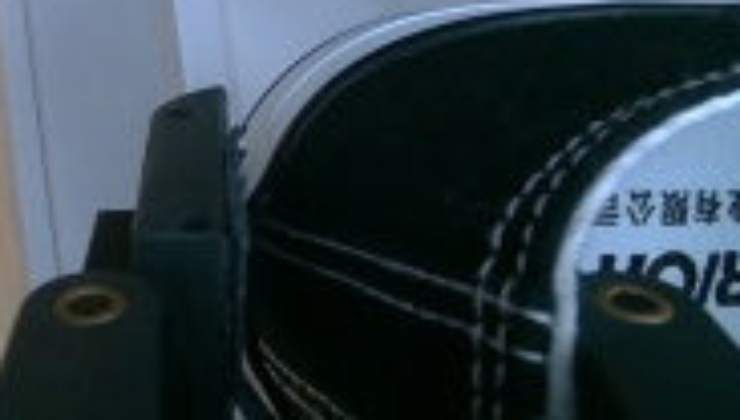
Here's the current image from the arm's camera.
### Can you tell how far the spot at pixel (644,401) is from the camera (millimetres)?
67 millimeters

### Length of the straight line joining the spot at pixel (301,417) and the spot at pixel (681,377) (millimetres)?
43 millimeters

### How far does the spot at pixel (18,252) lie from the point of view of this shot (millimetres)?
300 millimeters

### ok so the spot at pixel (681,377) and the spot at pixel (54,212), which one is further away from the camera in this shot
The spot at pixel (54,212)

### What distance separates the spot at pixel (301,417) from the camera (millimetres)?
99 millimeters

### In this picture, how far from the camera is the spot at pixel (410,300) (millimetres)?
83 millimeters

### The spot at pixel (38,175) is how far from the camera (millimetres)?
298 millimeters

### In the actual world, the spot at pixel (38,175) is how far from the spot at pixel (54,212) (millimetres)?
14 millimeters

